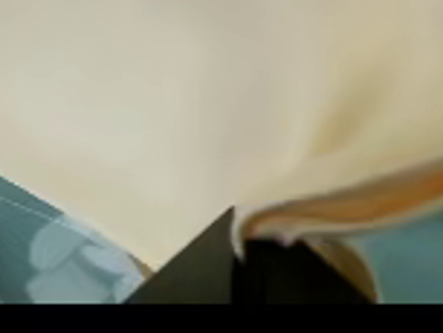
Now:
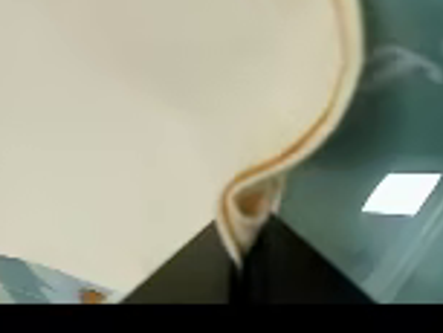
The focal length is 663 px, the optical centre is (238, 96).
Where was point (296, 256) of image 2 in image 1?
on the gripper
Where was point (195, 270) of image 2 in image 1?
on the gripper
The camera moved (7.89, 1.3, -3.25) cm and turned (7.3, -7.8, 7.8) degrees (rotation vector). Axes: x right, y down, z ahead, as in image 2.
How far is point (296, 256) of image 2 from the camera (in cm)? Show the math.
In image 1: it moves with the camera, so can't triangulate
Depth ≈ 15.6 cm
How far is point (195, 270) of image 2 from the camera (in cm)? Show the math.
In image 1: it moves with the camera, so can't triangulate
Depth ≈ 14.6 cm
